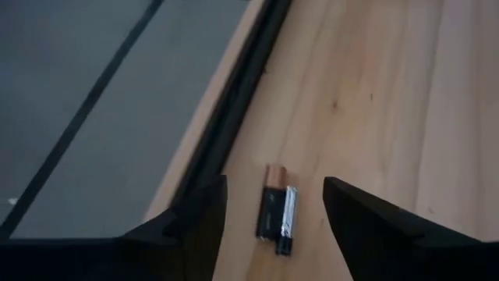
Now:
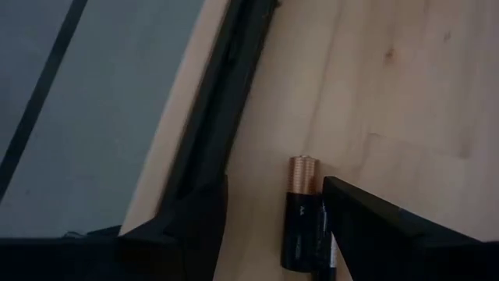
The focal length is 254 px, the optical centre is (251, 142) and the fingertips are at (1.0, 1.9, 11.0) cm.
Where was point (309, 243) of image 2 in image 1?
[276, 219]
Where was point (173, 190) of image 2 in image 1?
[183, 188]
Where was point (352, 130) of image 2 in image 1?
[308, 150]
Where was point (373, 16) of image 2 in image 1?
[325, 81]
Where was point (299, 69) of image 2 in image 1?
[276, 111]
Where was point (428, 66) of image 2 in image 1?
[359, 114]
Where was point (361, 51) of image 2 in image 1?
[317, 102]
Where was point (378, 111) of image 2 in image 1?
[326, 140]
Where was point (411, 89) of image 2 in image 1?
[347, 127]
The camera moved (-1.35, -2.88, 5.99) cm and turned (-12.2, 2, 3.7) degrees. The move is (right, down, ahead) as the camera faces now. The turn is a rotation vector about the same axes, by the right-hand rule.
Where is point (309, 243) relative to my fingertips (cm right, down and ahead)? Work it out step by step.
Same point in image 1: (276, 219)
Lens distortion: small
With the camera's turn undone = (276, 219) rotated by (12.2, -2, -3.7) degrees = (269, 161)
Parallax in y = 161 − 243 = -82 px
Pixels from centre = 161 − 142 = 19 px
Depth = (focal length × move down − pixels from centre × move ahead) / parallax = (254 × (-2.88) − 19 × 5.99) / (-82) = (-731.52 − 113.81) / (-82) = -845.33 / (-82) = 10.3 cm
Right of the camera = (x − centre x) × depth / focal length = (309 − 251) × 10.3 / 254 = 2.4 cm
Down from the camera = (y − centre y) × depth / focal length = (243 − 142) × 10.3 / 254 = 4.1 cm
From the fingertips = (right, down, depth) − fingertips = (2.4, 4.1, 10.3) − (1.0, 1.9, 11.0) = (1.4, 2.2, -0.7) cm
Between the fingers? no
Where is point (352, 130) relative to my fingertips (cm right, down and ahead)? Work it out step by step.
Same point in image 1: (308, 150)
Lens distortion: small
With the camera's turn undone = (308, 150) rotated by (12.2, -2, -3.7) degrees = (298, 92)
Parallax in x = 298 − 352 = -54 px
Pixels from centre = 298 − 251 = 47 px
Depth = (focal length × move right − pixels from centre × move ahead) / parallax = (254 × (-1.35) − 47 × 5.99) / (-54) = (-342.9 − 281.53) / (-54) = -624.43 / (-54) = 11.6 cm
Right of the camera = (x − centre x) × depth / focal length = (352 − 251) × 11.6 / 254 = 4.6 cm
Down from the camera = (y − centre y) × depth / focal length = (130 − 142) × 11.6 / 254 = -0.5 cm
From the fingertips = (right, down, depth) − fingertips = (4.6, -0.5, 11.6) − (1.0, 1.9, 11.0) = (3.6, -2.4, 0.6) cm
Between the fingers? no
